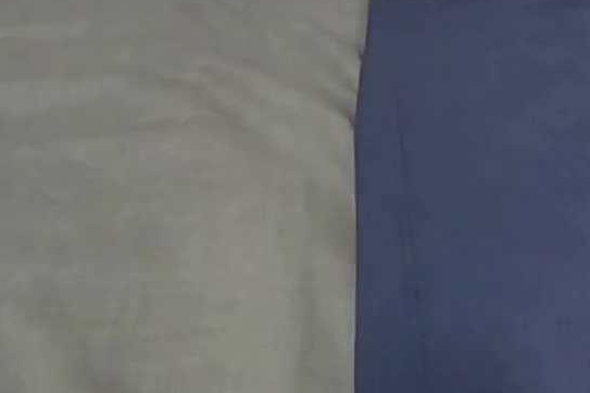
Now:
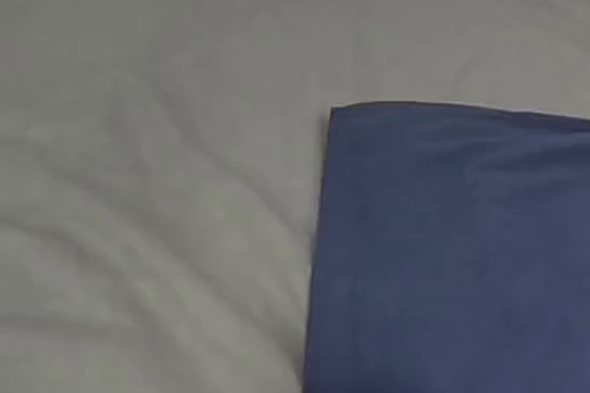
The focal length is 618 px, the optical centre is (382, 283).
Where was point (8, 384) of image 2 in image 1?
[103, 171]
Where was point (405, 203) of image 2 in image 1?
[441, 22]
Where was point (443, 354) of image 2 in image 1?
[477, 102]
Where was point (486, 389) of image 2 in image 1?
[515, 120]
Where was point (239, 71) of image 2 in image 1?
out of view
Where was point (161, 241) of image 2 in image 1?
[233, 68]
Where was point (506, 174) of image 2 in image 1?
out of view
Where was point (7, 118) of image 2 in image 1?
[89, 24]
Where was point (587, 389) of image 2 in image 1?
out of view
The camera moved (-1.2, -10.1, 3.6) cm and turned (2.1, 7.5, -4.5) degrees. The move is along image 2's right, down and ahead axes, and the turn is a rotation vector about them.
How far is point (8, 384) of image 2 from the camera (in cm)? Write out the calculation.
In image 1: (103, 171)
Lens distortion: too large to triangulate
Depth ≈ 23.1 cm
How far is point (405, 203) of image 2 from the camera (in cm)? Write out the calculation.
In image 1: (441, 22)
Lens distortion: too large to triangulate
Depth ≈ 32.3 cm
